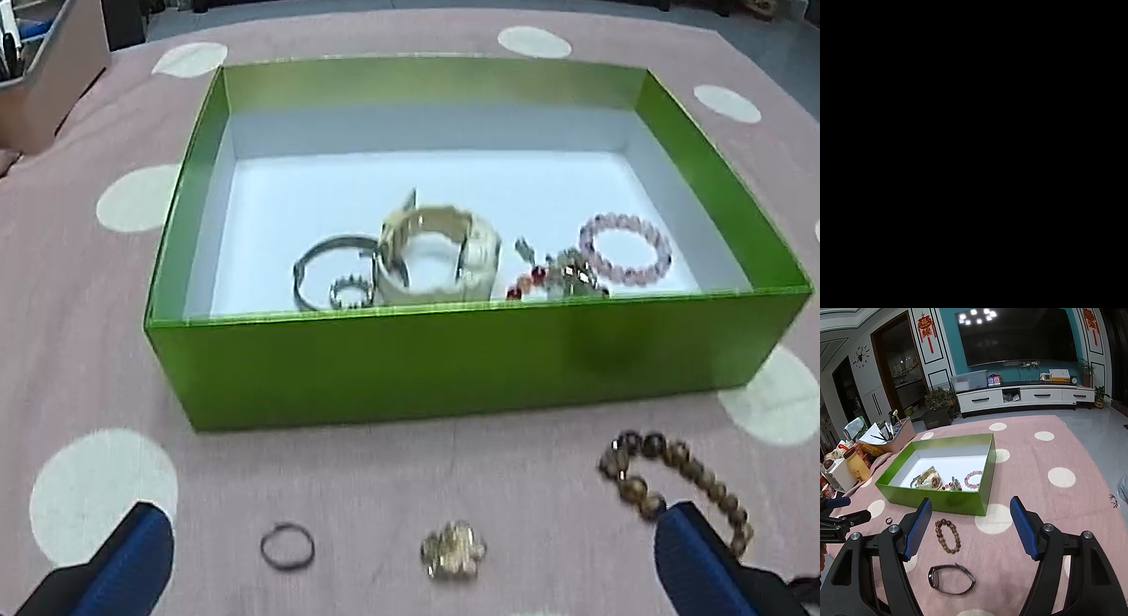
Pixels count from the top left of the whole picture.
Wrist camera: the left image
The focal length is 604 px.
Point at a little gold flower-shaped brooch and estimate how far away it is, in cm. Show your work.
Position in the image: (454, 551)
Endpoints: (419, 551), (486, 551)
Size in the image = 486 - 419 = 67 px
Actual size ≈ 2.5 cm
Distance from the camera = focal length × actual size / size in the image = 604 × 2.5 / 67 = 22.5 cm
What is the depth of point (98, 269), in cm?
31.2
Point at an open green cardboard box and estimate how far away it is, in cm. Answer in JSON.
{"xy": [472, 343], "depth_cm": 21.9}
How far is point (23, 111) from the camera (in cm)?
35.8
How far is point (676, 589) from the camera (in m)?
0.098
